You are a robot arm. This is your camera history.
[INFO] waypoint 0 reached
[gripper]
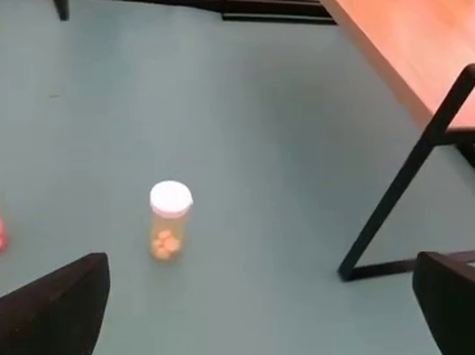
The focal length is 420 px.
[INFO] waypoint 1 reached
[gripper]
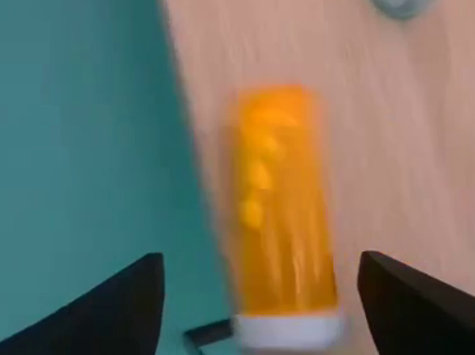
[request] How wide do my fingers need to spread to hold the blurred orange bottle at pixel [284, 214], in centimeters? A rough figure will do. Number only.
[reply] 3
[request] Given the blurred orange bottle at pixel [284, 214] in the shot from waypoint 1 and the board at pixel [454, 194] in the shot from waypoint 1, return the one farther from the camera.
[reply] board
